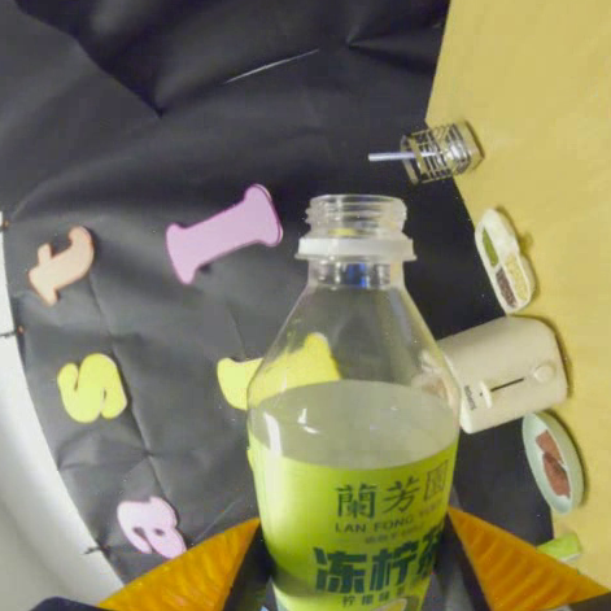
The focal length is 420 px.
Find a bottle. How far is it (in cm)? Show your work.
Pixel: (354, 396)
Opposite edges: (249, 431), (457, 431)
Apparent size = 457 - 249 = 208 px
True size ≈ 5.7 cm
Depth = focal length × true size / apparent size = 420 × 5.7 / 208 = 11.5 cm
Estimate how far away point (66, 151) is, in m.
0.81
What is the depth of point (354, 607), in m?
0.11
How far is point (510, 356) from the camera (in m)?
0.58
